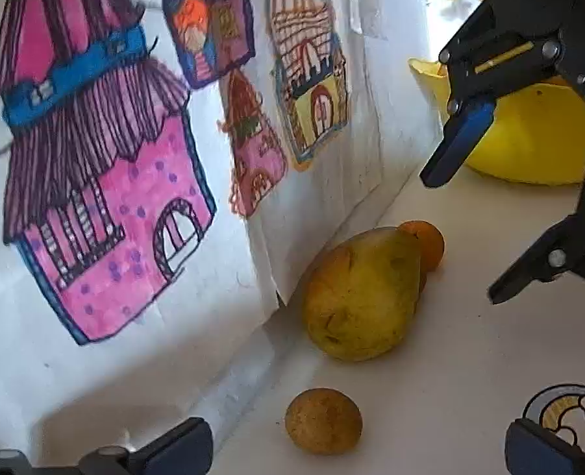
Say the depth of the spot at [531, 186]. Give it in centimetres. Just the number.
36.2
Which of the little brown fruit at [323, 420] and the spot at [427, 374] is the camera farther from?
spot at [427, 374]
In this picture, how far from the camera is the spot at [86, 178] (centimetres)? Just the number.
12.9
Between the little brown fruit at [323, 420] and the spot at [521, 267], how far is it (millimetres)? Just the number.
107
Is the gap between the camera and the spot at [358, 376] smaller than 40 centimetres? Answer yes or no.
Yes
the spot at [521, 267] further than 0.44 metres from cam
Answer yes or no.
No
